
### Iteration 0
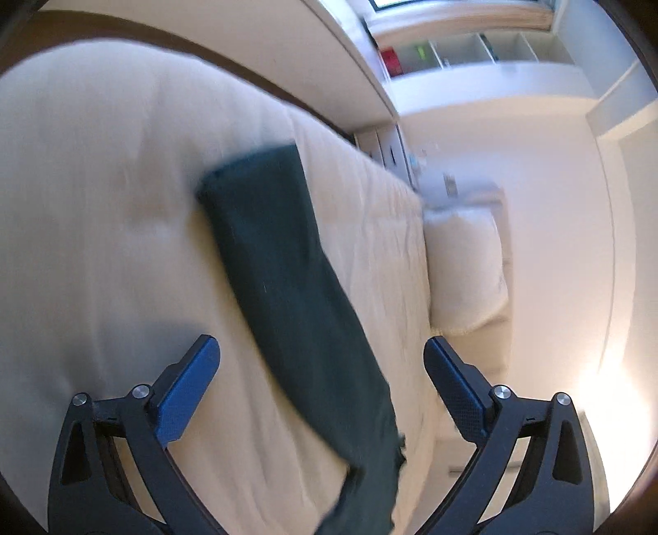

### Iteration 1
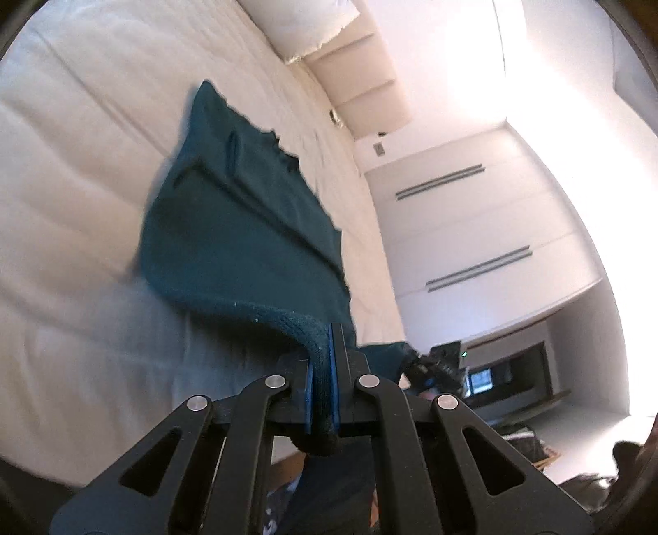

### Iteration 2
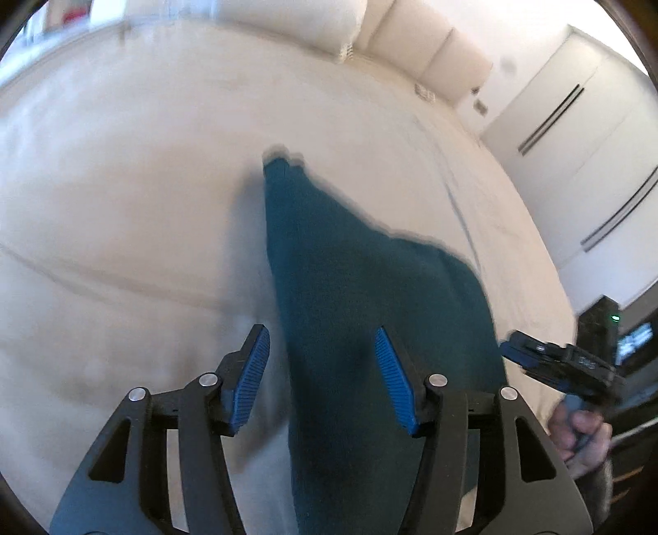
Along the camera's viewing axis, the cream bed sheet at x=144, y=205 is 169 millimetres out.
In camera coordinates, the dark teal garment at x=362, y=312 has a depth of 164 millimetres.
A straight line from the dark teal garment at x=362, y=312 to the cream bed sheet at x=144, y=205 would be 192 millimetres long.
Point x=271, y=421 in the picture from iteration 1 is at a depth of 71 millimetres.
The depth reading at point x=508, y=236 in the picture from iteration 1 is 1994 millimetres.
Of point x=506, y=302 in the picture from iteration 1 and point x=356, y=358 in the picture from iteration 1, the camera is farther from point x=506, y=302 in the picture from iteration 1.
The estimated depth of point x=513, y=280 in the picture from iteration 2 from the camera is 442 millimetres.
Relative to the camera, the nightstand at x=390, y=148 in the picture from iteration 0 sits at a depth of 1707 millimetres.
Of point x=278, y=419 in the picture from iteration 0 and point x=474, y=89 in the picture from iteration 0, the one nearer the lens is point x=278, y=419 in the picture from iteration 0.
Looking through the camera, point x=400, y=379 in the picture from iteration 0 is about 568 millimetres away.
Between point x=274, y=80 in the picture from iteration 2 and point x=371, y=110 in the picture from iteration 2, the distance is 257 millimetres.
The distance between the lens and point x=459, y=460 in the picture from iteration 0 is 1882 millimetres.
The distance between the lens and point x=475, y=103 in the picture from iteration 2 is 1788 millimetres.
